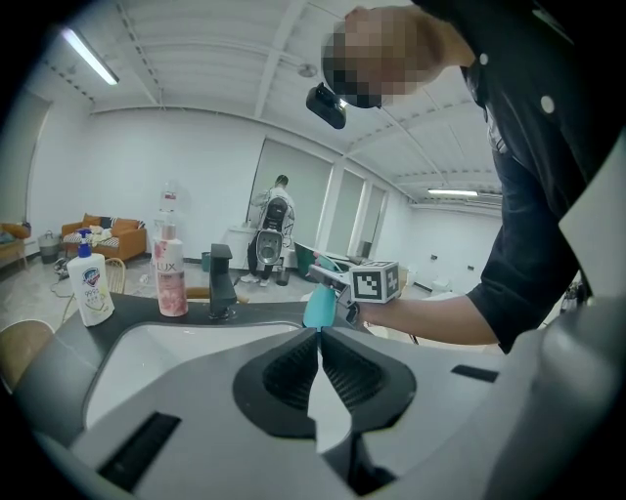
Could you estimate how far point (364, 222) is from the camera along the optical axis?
3814 millimetres

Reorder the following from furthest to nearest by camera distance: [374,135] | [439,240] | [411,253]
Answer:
1. [411,253]
2. [439,240]
3. [374,135]

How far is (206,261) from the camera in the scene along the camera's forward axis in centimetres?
207.3

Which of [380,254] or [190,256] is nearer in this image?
[190,256]

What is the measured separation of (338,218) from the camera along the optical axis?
344.3 centimetres

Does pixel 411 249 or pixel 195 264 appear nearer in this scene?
pixel 195 264

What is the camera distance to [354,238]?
3.758 m

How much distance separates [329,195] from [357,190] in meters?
0.889

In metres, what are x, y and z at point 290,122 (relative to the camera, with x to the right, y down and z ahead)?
(-0.440, -2.343, 2.172)

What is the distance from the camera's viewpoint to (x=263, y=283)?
216.0cm

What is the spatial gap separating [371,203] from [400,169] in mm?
1159

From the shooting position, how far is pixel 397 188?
3.930 metres

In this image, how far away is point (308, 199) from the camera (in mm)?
3047

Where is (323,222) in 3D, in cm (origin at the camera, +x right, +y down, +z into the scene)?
(20.4, -63.0, 323.8)

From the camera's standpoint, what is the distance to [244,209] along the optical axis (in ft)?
8.229

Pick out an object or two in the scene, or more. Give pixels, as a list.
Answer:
- bottle [319, 309]

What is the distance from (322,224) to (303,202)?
0.628 metres

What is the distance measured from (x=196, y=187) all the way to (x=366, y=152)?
3393 millimetres
